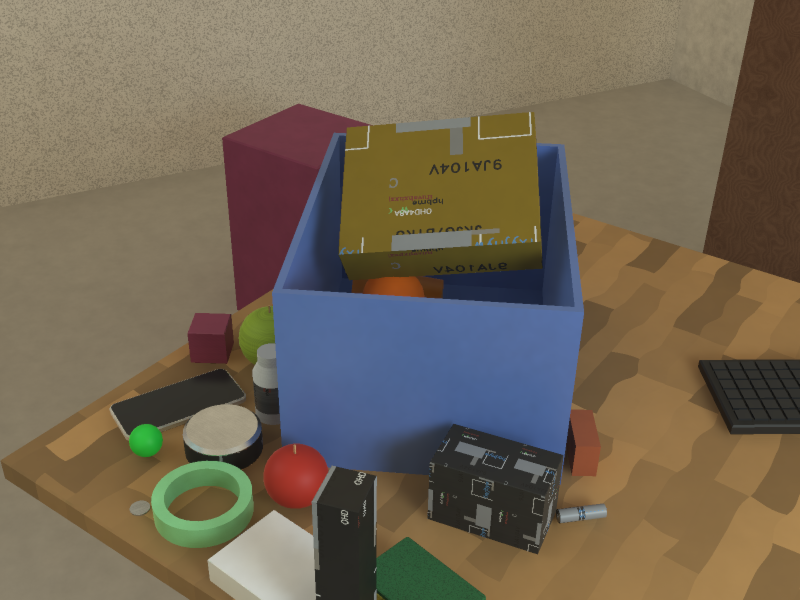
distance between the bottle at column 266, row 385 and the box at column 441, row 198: 28.5cm
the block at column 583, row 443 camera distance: 104.6cm
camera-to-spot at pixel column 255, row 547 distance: 93.1cm
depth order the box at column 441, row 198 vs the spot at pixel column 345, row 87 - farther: the spot at pixel column 345, row 87
